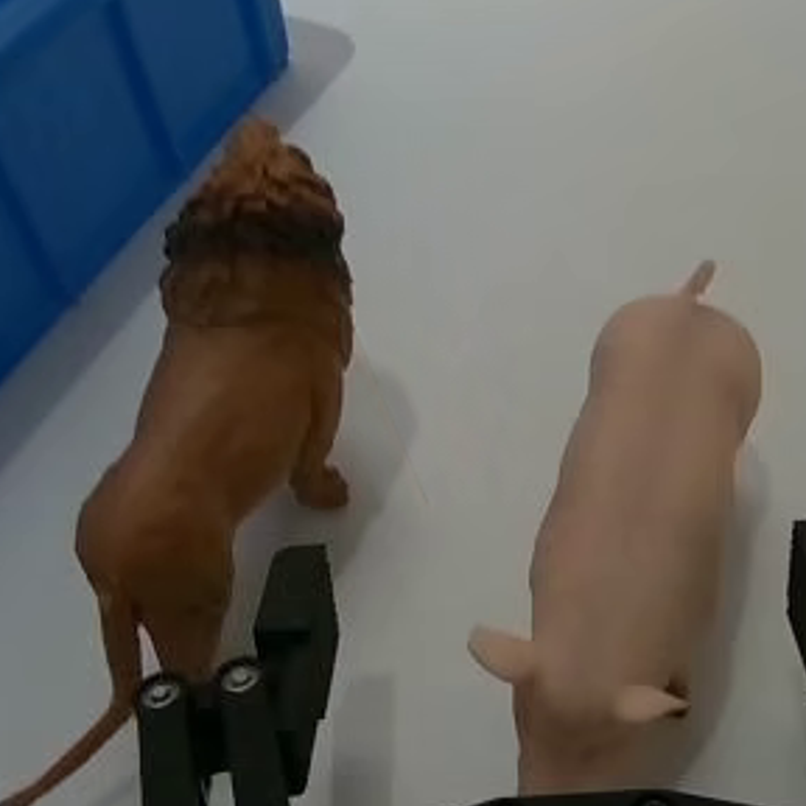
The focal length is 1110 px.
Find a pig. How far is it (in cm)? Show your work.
Pixel: (645, 482)
Edge pixels: (547, 511), (729, 556)
Size in the image = √((729 - 547)² + (556 - 511)²) = 187 px
Actual size ≈ 3.0 cm
Distance = focal length · actual size / size in the image = 1110 · 3.0 / 187 = 17.8 cm
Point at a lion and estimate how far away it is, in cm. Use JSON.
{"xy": [242, 409], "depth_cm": 17.6}
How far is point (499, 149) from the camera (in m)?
0.29
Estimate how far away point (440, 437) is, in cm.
23.0
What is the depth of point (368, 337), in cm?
25.0
